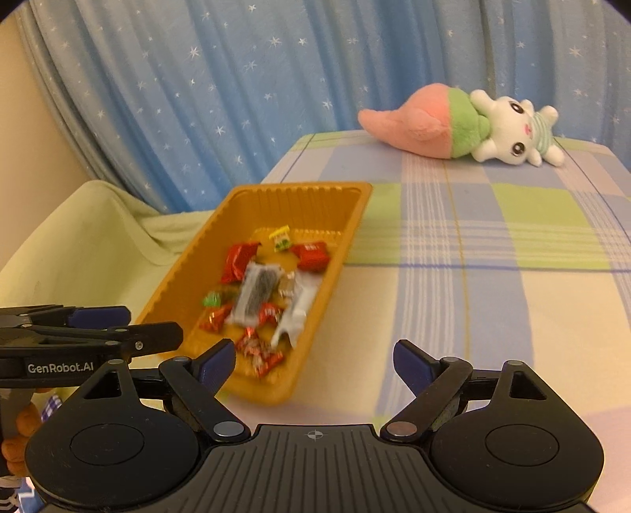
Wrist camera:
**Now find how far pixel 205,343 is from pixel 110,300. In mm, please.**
~922mm.

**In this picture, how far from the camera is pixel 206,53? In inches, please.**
~23.3in.

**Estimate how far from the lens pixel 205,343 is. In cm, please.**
~33.0cm.

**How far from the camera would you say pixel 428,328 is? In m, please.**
~0.274m.

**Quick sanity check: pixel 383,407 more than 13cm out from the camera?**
Yes.

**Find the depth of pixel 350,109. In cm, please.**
~66.1cm.

